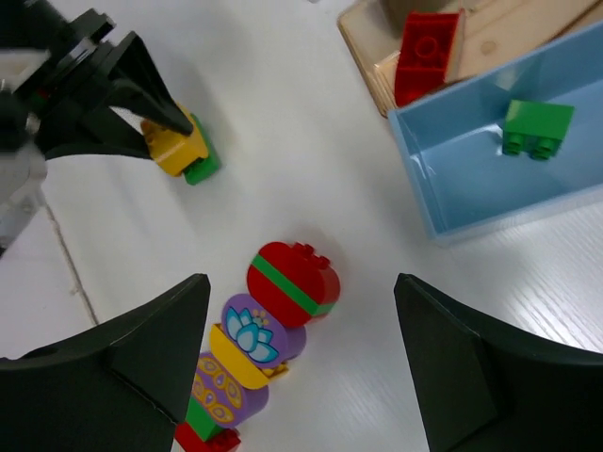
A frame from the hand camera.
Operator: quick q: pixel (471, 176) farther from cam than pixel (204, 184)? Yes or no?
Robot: No.
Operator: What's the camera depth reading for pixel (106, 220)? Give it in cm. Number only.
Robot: 39.8
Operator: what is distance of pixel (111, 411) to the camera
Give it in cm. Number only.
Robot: 7.6
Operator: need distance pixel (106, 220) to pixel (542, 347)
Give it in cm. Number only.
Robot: 42.0
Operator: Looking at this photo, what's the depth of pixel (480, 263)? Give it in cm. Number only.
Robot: 24.1
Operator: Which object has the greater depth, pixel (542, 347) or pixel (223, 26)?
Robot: pixel (223, 26)
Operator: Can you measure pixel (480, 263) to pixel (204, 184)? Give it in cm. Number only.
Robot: 24.2
